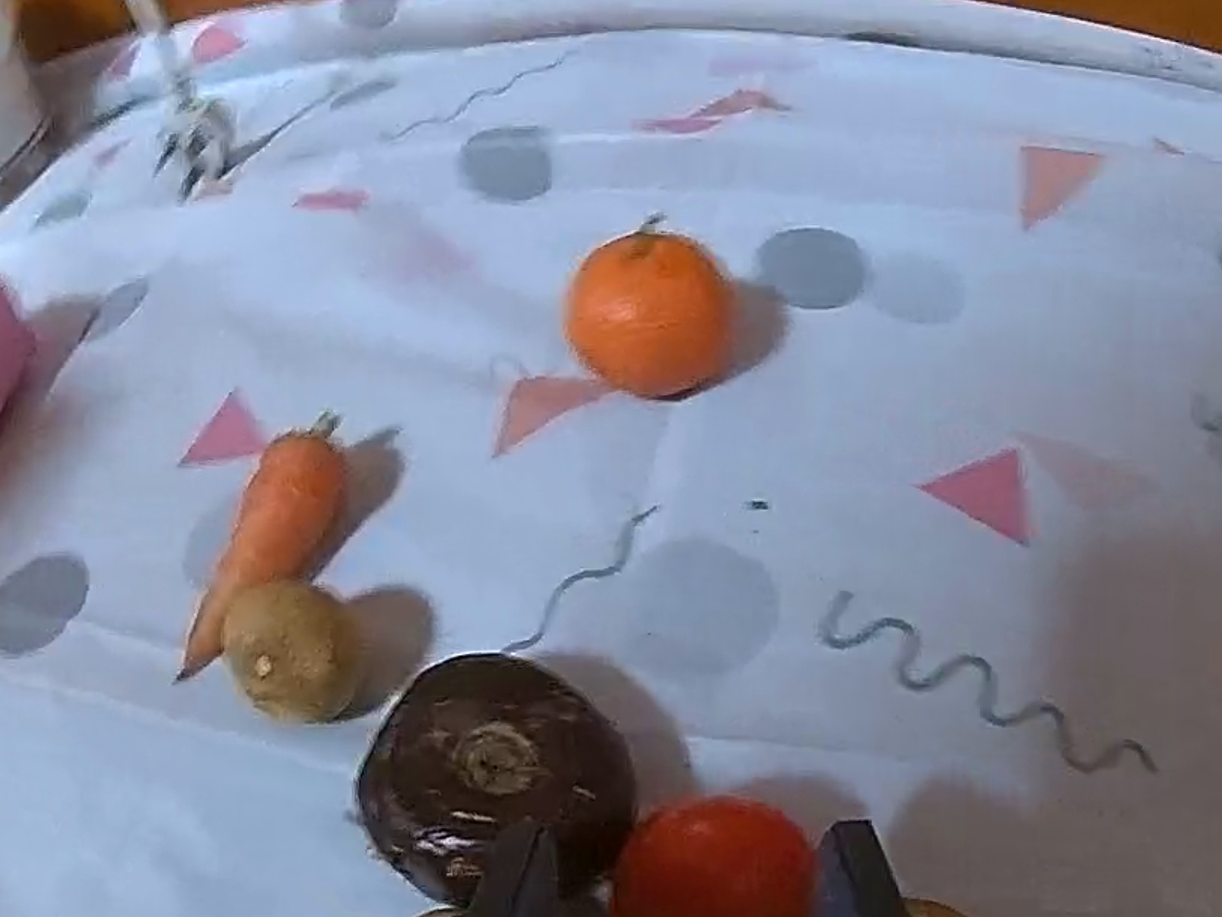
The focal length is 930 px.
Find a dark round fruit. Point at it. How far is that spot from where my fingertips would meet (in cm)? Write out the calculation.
Where the fingertips would meet: pixel (691, 852), depth ≈ 12.9 cm
Dark round fruit: pixel (490, 741), depth ≈ 14.0 cm
Ahead = object depth - fingertip depth = 14.0 - 12.9 = 1.1 cm
Right of the fingertips ≈ -3.1 cm
Down from the fingertips ≈ -1.4 cm
Distance = √(ahead² + right² + down²) = √(1.1² + (-3.1)² + (-1.4)²) = 3.6 cm
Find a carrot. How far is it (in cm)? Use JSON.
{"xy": [290, 504], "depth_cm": 18.1}
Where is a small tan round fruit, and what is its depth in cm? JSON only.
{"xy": [290, 632], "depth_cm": 15.4}
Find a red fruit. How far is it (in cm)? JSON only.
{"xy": [716, 877], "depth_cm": 12.6}
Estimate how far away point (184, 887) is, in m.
0.14
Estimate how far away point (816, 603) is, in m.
0.18
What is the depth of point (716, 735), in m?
0.16
